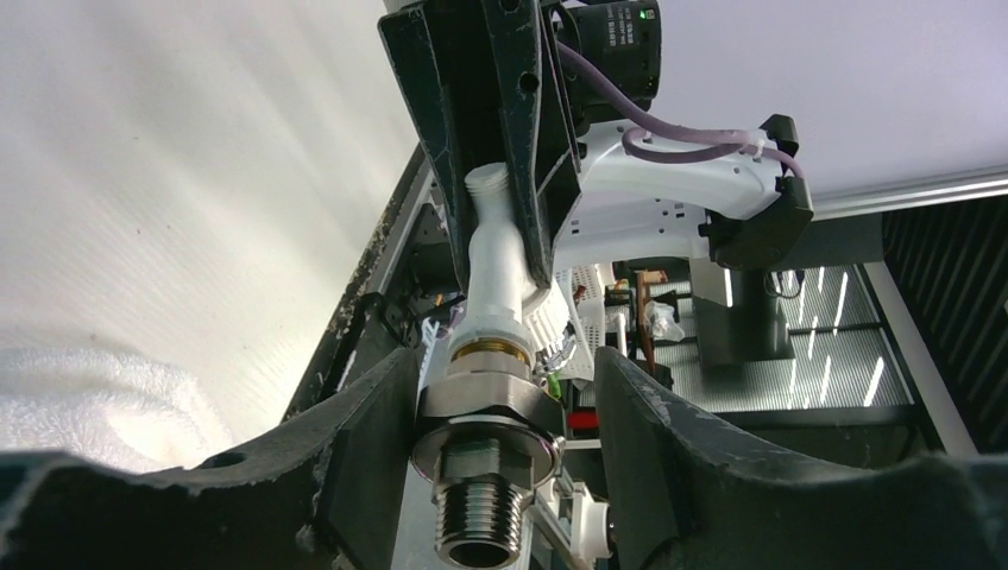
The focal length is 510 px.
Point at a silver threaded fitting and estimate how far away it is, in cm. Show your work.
Location: (477, 543)
Endpoints: (438, 523), (521, 523)
Apparent span = 521 - 438 = 83 px
True span ≈ 1.9 cm
Distance from the camera = focal length · true span / apparent span = 510 · 1.9 / 83 = 11.7 cm
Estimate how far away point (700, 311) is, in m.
4.221
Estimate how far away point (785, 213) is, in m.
0.410
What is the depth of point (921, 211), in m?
3.610
